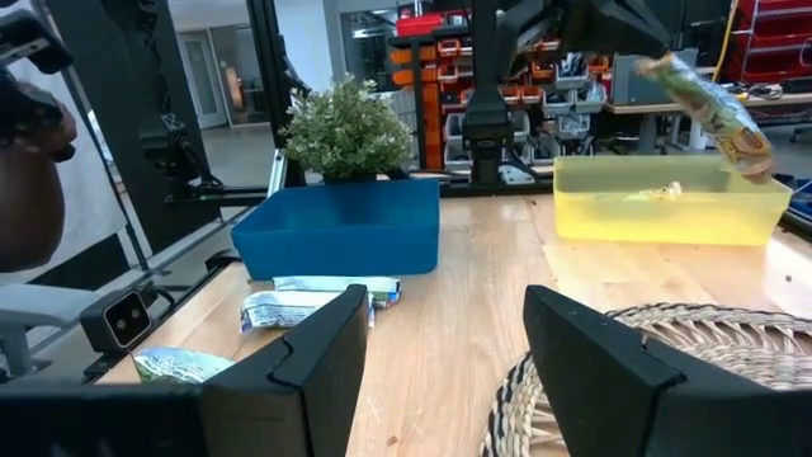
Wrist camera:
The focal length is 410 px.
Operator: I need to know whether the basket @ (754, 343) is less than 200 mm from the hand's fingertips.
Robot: No.
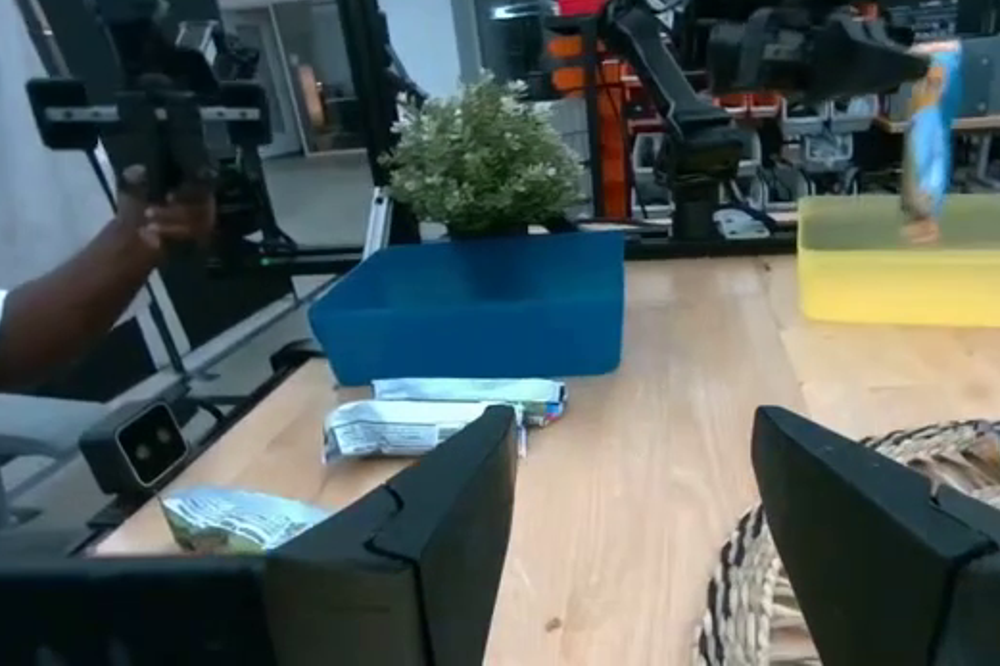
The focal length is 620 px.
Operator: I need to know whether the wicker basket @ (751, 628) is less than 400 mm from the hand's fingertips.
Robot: Yes.
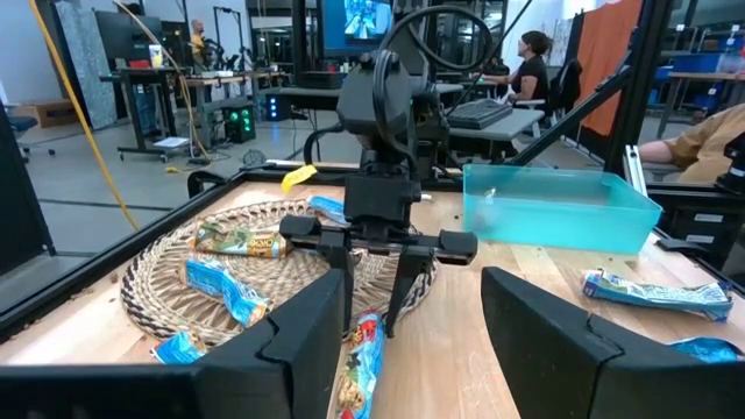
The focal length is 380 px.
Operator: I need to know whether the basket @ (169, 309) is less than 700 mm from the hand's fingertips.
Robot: Yes.
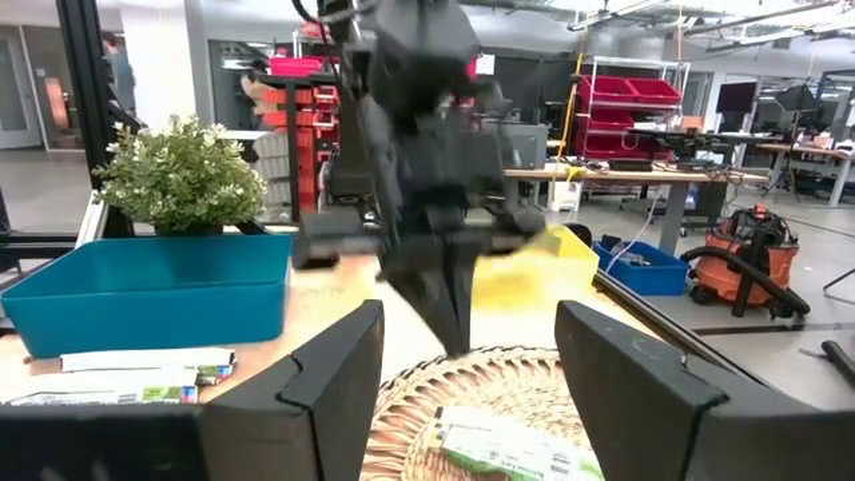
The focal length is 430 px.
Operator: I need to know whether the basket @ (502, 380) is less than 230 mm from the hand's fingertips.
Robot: No.
